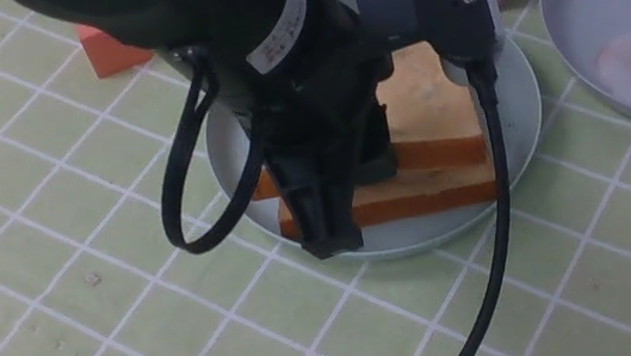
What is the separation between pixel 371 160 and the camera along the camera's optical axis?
19.60 inches

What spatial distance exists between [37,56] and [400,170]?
11.04 inches

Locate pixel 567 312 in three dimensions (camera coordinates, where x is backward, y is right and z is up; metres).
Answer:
(-0.534, 0.126, -0.067)

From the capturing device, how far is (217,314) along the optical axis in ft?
1.871

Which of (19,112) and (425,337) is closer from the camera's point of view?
(425,337)

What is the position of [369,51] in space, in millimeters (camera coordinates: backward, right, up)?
(-444, 22, 52)

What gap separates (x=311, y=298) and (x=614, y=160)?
0.182 metres

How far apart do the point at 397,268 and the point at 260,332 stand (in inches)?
3.09

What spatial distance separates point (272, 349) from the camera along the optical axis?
55.1 centimetres

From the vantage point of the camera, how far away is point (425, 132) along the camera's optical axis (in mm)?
556

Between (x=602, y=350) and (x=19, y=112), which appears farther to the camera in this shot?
(x=19, y=112)

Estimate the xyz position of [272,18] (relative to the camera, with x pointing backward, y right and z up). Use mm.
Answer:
(-396, -16, 58)

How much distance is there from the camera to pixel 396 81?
580 millimetres

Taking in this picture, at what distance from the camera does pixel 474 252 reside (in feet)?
1.852

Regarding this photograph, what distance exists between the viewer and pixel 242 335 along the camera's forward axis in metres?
0.560

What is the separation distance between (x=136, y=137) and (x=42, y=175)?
58mm

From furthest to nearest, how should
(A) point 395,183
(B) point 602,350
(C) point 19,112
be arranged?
(C) point 19,112, (A) point 395,183, (B) point 602,350

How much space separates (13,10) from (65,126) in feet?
0.395

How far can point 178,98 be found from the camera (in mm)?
669

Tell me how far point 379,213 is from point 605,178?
0.411 ft

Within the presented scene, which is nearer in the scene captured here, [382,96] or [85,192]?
[382,96]

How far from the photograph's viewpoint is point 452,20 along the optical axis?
424mm

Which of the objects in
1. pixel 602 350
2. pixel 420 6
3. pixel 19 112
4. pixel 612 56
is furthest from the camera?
pixel 19 112
